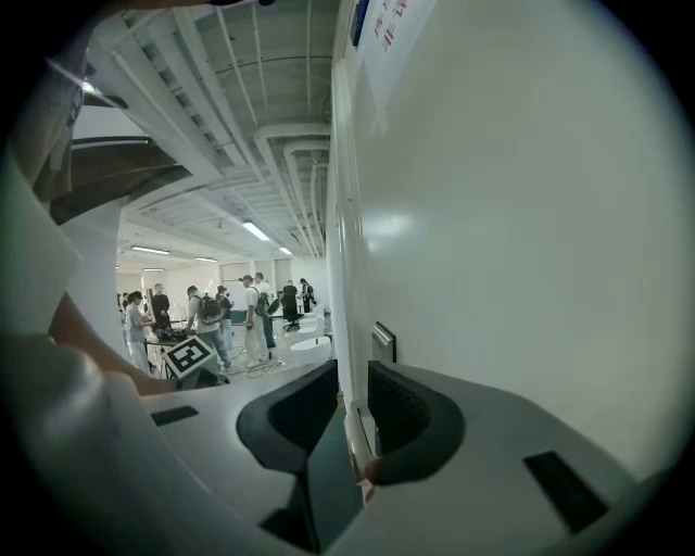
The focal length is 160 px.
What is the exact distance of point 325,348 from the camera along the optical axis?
8.220 feet

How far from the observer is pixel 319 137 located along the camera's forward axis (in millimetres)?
967

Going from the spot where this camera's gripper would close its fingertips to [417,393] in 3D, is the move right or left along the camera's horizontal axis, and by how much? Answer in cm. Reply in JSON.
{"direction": "right", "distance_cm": 3.6}

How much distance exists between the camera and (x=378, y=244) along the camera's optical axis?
0.729ft

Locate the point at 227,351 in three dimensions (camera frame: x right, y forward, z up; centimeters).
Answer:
(-221.1, 236.9, -126.7)

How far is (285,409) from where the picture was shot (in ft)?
0.197

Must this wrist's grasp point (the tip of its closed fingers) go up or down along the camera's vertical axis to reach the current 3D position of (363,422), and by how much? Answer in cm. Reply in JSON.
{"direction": "down", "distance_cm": 15.0}

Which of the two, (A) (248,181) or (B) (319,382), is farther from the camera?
(A) (248,181)

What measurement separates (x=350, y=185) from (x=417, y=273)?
0.969ft

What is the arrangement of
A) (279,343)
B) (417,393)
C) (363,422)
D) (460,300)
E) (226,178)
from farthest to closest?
(279,343) > (226,178) > (363,422) > (460,300) > (417,393)

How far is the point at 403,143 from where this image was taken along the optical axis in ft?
0.390

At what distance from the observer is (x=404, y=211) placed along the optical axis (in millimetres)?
140

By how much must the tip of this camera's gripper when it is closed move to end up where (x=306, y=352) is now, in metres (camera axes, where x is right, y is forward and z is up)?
(-0.701, 2.293, -1.082)

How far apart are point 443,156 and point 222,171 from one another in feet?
6.633

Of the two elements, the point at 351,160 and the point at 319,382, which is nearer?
the point at 319,382

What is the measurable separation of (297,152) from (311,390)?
1.578 m

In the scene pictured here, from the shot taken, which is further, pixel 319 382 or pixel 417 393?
pixel 319 382

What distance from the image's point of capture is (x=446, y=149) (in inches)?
2.94

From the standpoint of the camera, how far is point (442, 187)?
3.43 inches

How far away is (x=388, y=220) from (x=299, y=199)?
6.657 feet

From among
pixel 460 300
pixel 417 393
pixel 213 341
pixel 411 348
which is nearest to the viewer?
pixel 417 393

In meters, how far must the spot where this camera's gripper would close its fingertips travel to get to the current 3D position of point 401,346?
0.091

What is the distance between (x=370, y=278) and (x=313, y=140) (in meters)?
1.283

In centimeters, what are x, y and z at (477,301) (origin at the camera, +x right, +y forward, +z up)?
(6.4, 7.2, -1.1)

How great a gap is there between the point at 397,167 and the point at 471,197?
99 millimetres

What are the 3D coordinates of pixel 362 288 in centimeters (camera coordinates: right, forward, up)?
(2.0, 32.6, -1.7)

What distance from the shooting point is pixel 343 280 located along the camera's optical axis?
39.3 cm
